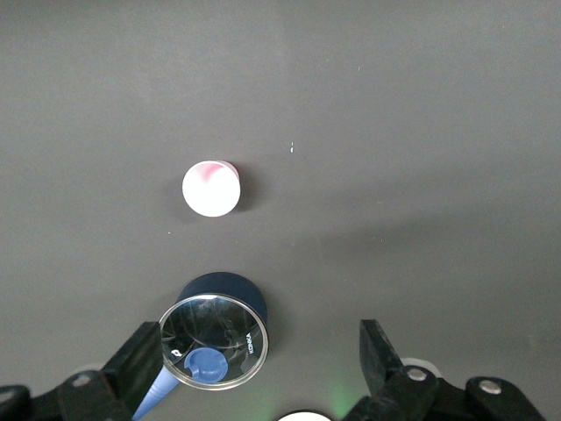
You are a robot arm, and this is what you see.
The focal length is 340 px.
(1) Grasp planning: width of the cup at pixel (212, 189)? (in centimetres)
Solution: About 7.9 cm, judging by the image.
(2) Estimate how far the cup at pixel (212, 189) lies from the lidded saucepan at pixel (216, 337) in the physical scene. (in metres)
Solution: 0.236 m or so.
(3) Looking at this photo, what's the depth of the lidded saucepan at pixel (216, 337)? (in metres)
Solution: I'd say 0.532 m.
